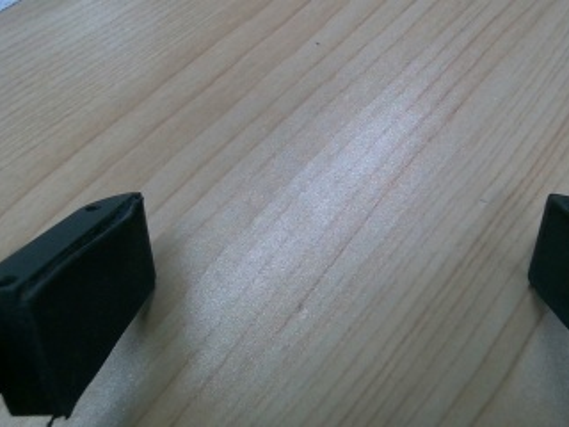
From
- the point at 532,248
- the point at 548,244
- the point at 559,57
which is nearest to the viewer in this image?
the point at 548,244

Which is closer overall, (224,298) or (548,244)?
(548,244)

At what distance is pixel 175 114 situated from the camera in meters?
0.121

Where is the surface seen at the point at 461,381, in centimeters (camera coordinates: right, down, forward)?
(4.2, 4.0, 8.8)

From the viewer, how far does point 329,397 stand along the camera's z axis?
0.290 feet

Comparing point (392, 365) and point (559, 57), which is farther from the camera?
point (559, 57)

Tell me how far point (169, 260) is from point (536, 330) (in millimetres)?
95

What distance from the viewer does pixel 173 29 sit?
0.441 ft

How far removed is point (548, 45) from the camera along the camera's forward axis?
12.3 cm

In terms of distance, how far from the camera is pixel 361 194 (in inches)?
4.21

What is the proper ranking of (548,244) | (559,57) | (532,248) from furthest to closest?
(559,57) → (532,248) → (548,244)

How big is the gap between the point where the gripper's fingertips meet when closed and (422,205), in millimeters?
20

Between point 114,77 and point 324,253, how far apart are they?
3.47 inches

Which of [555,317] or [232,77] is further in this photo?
[232,77]

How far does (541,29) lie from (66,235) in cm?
15.4

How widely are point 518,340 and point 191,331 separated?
0.080m

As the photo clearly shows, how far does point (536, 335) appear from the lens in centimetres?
9.0

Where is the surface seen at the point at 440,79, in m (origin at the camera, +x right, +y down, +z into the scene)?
(0.050, -0.043, 0.120)

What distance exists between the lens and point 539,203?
0.336ft

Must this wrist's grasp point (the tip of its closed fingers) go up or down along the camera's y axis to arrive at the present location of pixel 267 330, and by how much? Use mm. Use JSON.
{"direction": "down", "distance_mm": 27}

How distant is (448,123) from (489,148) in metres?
0.014

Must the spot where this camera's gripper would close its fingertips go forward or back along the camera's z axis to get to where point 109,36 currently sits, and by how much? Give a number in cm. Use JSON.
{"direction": "forward", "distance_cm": 2.4}

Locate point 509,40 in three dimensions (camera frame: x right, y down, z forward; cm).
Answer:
(7.7, -5.9, 12.5)

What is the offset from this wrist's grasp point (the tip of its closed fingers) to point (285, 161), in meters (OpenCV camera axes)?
(-0.019, -0.017, 0.002)

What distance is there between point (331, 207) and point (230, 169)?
0.102ft

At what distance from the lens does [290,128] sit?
0.382ft

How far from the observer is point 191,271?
102 mm
